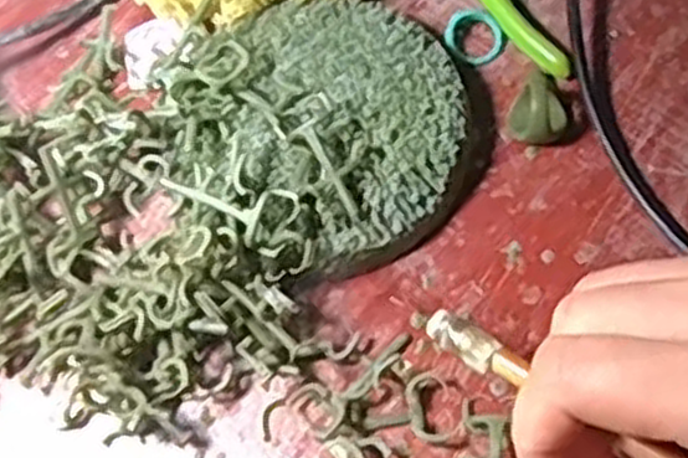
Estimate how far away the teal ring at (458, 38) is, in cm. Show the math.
Edge pixels: (452, 14), (497, 59)
Actual size ≈ 2.4 cm
Apparent size = √((497 − 452)² + (59 − 14)²) = 64 px
Focal length ≈ 950 px
Depth = focal length × actual size / apparent size = 950 × 2.4 / 64 = 35.6 cm
